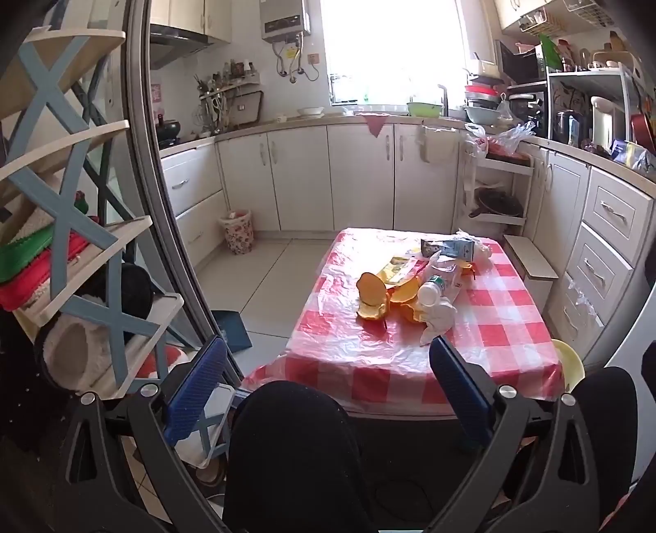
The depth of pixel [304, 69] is one hundred forty-five centimetres.
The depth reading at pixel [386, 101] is one hundred fifty-four centimetres.
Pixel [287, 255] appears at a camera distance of one hundred fifty-one centimetres.
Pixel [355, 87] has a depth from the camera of one hundred fifty-two centimetres.
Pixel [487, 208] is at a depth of one hundred seven centimetres.
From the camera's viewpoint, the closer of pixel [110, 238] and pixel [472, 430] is pixel [472, 430].
